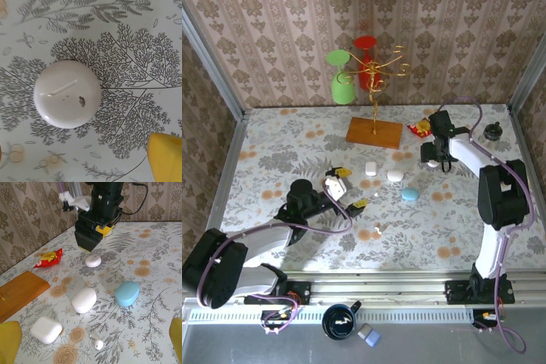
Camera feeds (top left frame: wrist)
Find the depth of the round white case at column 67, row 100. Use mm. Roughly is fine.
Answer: 138
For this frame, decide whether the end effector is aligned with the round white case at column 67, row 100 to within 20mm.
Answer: Yes
